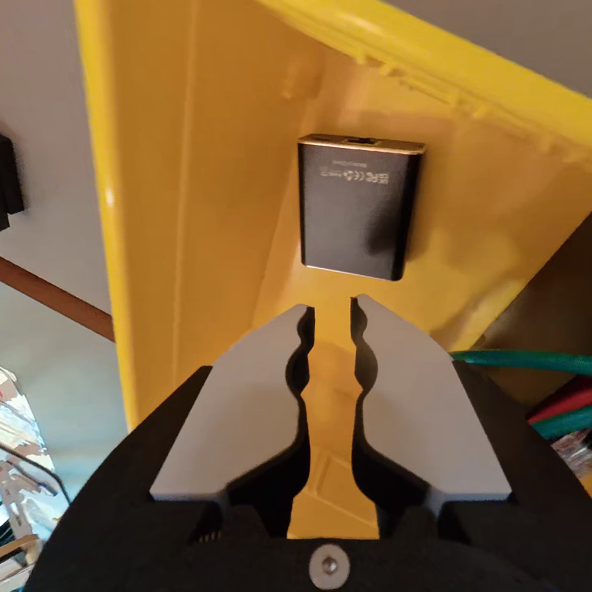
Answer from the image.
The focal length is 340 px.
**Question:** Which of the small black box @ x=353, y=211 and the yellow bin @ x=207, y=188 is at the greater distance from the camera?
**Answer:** The small black box.

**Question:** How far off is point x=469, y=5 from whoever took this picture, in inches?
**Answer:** Roughly 5.0 in.

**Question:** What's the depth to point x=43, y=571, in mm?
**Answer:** Roughly 54 mm.

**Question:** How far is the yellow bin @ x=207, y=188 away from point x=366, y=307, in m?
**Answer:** Roughly 0.069 m.

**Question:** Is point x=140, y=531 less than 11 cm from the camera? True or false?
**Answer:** True.

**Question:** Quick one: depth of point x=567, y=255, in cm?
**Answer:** Roughly 13.4 cm.

